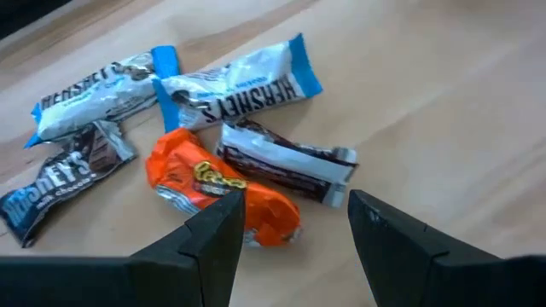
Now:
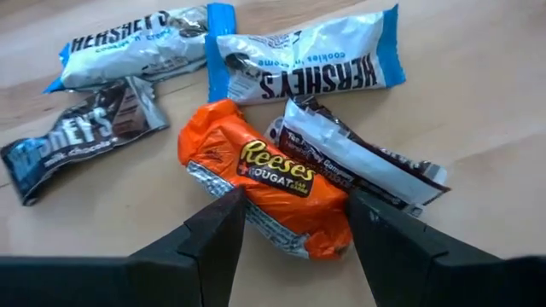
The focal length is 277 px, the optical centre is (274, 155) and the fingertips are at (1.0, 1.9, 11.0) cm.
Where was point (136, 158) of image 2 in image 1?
[114, 187]
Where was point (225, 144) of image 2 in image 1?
[182, 167]
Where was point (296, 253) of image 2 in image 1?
[250, 245]
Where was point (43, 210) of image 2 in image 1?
[41, 248]
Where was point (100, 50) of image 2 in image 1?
[67, 104]
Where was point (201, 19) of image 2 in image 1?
[148, 62]
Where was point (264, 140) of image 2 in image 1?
[210, 159]
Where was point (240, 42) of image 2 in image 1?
[180, 81]
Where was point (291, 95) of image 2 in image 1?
[229, 116]
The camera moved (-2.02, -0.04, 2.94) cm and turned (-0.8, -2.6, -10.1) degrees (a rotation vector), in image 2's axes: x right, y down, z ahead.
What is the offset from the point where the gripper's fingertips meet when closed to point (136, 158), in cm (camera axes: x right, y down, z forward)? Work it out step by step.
In image 1: (114, 187)
Lens distortion: small
Corrected for the turn = (114, 187) rotated by (0.8, 2.6, 10.1) degrees = (128, 156)
Shift in x = 128 - 136 = -8 px, too small to triangulate
Depth by eye: about 13.2 cm
Right of the camera = (x - centre x) * depth / focal length = (136 - 274) * 13.2 / 277 = -6.6 cm
Down from the camera = (y - centre y) * depth / focal length = (158 - 155) * 13.2 / 277 = 0.1 cm
From the fingertips = (right, down, depth) - fingertips = (-6.6, 0.1, 13.2) - (1.0, 1.9, 11.0) = (-7.6, -1.8, 2.2) cm
If I closed now, would that point be between the fingertips? no
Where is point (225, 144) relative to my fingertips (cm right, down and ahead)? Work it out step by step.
In image 1: (182, 167)
Lens distortion: small
Corrected for the turn = (182, 167) rotated by (0.8, 2.6, 10.1) degrees = (195, 148)
Shift in x = 195 - 225 = -30 px
Pixels from centre = 195 - 274 = -79 px
Depth = (focal length * move right - pixels from centre * move ahead) / shift = (277 * (-2.02) - (-79) * 2.94) / (-30) = (-559.54 - (-232.26)) / (-30) = -327.28 / (-30) = 10.9 cm
Right of the camera = (x - centre x) * depth / focal length = (225 - 274) * 10.9 / 277 = -1.9 cm
Down from the camera = (y - centre y) * depth / focal length = (144 - 155) * 10.9 / 277 = -0.4 cm
From the fingertips = (right, down, depth) - fingertips = (-1.9, -0.4, 10.9) - (1.0, 1.9, 11.0) = (-2.9, -2.3, -0.1) cm
If I closed now, would that point be between the fingertips? no
